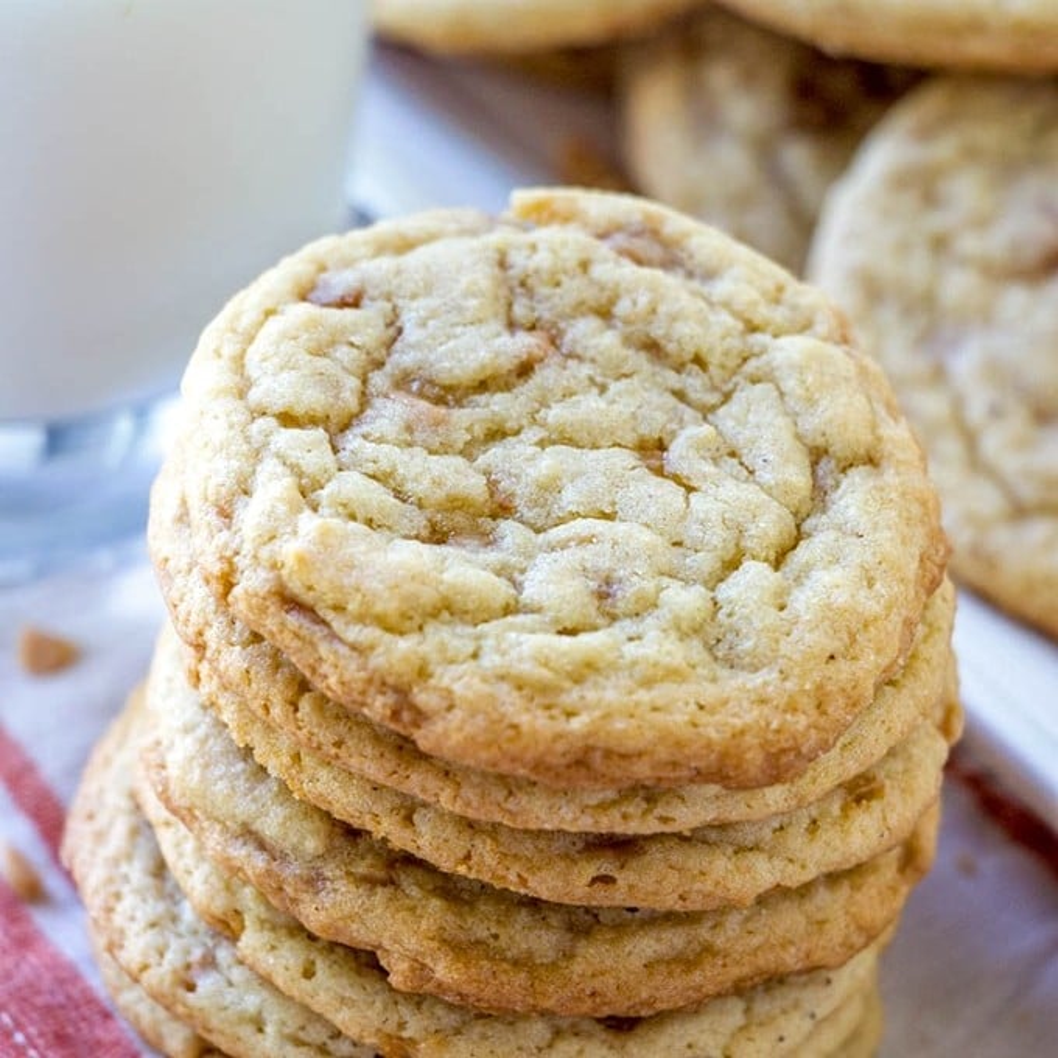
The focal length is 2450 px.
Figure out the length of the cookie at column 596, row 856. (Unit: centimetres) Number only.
7.0
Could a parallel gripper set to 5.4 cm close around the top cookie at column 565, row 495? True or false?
False.
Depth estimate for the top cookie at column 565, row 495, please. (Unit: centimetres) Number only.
23.7
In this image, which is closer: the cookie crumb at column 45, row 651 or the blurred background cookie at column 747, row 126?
cookie crumb
